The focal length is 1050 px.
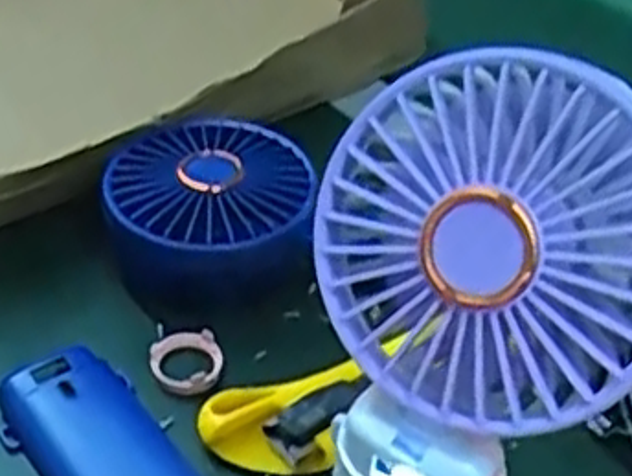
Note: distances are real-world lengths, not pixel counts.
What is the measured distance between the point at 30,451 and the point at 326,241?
165mm

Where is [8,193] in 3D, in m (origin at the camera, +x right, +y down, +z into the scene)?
(-0.128, -0.018, 0.431)

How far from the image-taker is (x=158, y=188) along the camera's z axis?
43.6 centimetres

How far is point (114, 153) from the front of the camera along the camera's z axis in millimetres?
444

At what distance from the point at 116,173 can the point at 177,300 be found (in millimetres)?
62

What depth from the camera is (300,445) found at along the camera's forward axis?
1.205ft

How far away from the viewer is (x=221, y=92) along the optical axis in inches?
18.87

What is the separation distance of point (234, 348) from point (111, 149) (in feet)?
0.33

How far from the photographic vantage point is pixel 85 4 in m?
0.65

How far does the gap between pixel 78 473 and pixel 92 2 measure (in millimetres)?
373

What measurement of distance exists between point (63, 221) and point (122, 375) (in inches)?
3.81

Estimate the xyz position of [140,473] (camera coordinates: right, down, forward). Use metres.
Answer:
(-0.061, 0.082, 0.358)

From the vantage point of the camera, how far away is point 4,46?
639 mm

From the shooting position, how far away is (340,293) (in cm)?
26.8

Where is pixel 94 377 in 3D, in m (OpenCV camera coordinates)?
(-0.083, 0.052, 0.387)

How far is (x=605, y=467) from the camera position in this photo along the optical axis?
0.39 m

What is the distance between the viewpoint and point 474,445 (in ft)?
0.88
